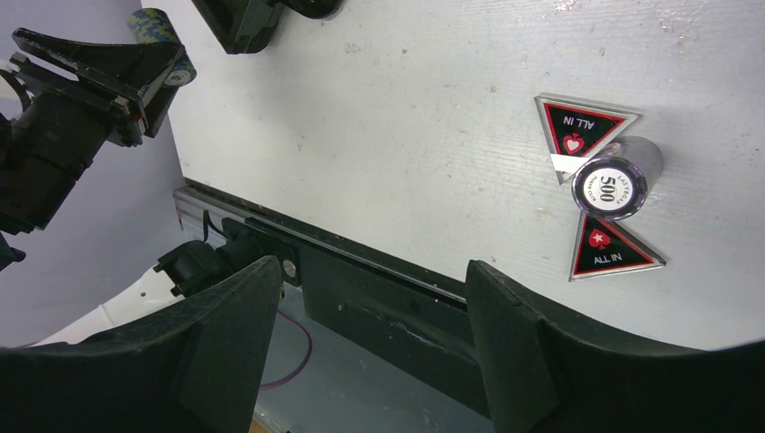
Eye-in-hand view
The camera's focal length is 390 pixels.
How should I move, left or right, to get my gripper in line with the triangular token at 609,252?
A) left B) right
B) right

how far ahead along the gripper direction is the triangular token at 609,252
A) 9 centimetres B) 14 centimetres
A) 9 centimetres

